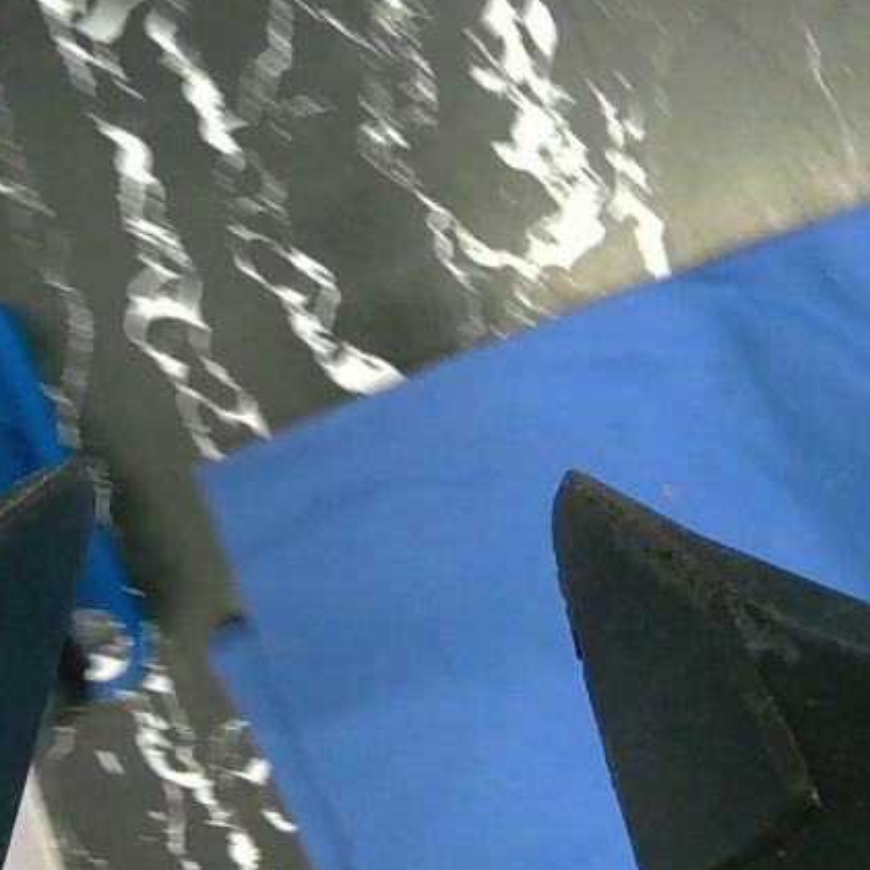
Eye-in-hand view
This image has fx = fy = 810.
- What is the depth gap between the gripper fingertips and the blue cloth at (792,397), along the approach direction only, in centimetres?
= 7.3
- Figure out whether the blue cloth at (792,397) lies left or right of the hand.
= right
